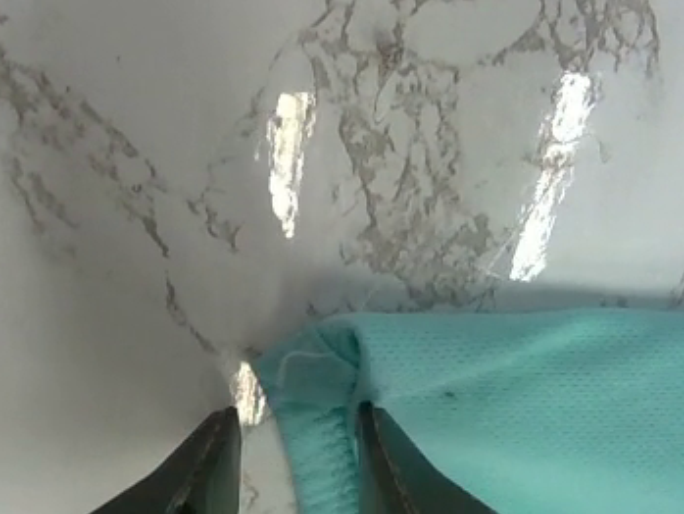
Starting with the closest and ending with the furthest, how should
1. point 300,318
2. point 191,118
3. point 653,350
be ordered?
1. point 191,118
2. point 300,318
3. point 653,350

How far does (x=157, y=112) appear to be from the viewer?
0.397ft

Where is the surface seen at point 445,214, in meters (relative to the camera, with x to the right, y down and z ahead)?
(0.019, -0.008, 0.145)

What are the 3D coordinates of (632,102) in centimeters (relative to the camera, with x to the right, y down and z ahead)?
(5.4, -2.8, 14.8)

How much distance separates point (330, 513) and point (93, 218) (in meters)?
0.083

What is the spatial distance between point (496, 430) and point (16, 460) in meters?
0.099

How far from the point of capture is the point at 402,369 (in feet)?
0.488

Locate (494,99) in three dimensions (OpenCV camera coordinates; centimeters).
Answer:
(2.6, -2.7, 13.9)

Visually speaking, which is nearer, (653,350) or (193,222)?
(193,222)

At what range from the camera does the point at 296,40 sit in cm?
12.4

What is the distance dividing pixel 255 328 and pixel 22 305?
41 mm

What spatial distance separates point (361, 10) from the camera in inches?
4.92

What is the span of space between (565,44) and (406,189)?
0.120 ft

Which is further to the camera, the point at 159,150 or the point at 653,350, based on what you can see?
the point at 653,350

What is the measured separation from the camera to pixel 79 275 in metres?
0.128

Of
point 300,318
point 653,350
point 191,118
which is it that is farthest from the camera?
point 653,350

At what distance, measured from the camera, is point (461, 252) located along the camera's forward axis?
0.150 metres

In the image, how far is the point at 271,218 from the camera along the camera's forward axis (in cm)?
13.5

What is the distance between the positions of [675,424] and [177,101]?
133 millimetres

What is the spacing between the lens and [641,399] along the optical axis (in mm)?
171

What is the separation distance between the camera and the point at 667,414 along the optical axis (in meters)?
0.175

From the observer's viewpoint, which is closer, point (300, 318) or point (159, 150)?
point (159, 150)

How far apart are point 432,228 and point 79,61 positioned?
6.8cm
